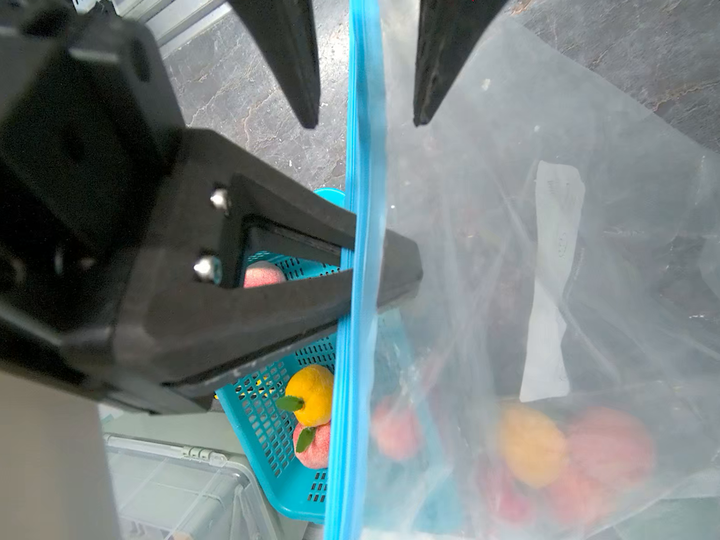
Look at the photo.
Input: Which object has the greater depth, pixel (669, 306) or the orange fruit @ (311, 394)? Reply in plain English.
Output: The orange fruit @ (311, 394), by depth.
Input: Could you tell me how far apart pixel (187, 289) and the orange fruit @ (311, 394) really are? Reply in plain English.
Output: Estimated: 13.9 inches.
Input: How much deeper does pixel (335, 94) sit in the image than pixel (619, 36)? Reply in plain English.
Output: Roughly 3.6 inches.
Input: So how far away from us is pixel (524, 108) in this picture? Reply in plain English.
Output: Depth: 10.8 inches.
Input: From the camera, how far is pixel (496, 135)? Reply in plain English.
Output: 11.3 inches from the camera.
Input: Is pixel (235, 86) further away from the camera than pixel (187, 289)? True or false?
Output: True.
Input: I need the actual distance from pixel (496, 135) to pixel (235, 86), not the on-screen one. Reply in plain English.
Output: That's roughly 11.9 inches.
